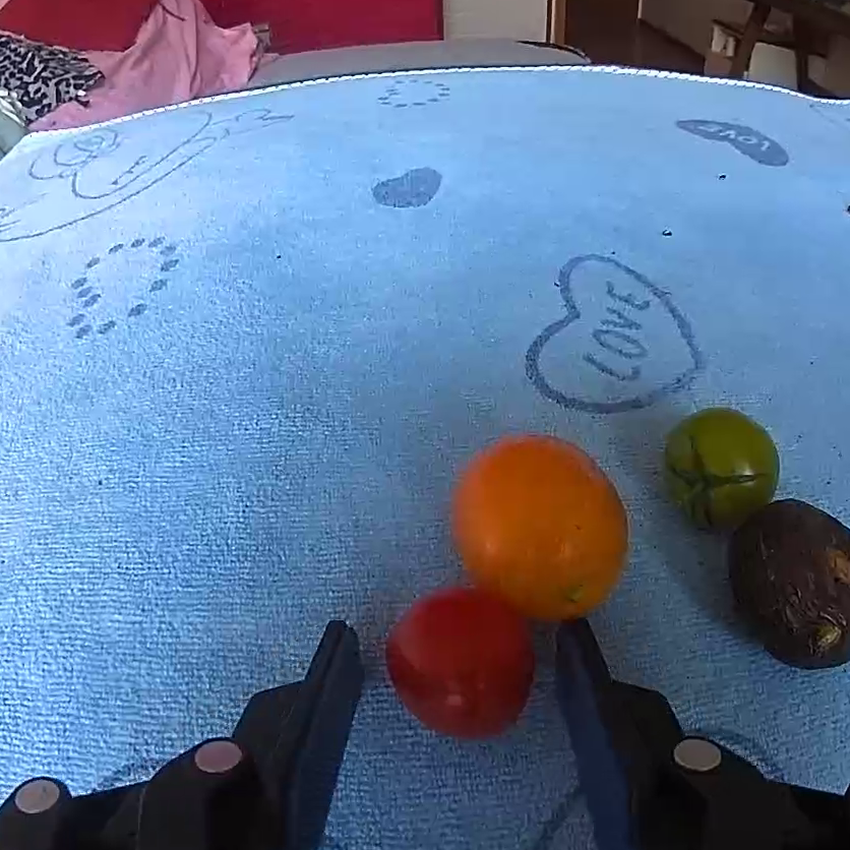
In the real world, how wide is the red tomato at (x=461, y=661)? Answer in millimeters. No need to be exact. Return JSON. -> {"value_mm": 27}
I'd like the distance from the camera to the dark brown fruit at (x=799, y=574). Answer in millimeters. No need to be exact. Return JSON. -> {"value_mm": 111}
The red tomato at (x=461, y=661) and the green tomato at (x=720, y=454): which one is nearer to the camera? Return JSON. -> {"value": "red tomato"}
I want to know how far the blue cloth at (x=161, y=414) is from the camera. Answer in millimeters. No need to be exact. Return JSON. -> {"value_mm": 170}
